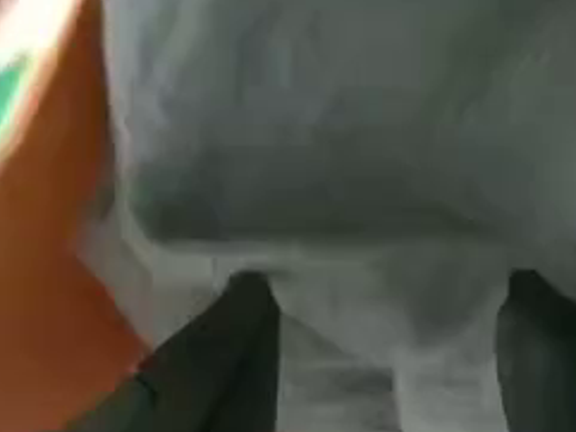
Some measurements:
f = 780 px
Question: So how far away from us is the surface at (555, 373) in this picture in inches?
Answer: Around 3.3 inches

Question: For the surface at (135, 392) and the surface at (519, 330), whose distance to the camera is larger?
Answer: The surface at (519, 330)

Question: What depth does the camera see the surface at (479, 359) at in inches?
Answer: Around 4.5 inches

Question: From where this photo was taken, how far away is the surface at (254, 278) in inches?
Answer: Around 4.1 inches

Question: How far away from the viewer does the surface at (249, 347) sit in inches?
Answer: Around 3.2 inches

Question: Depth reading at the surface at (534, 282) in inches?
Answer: Around 3.9 inches

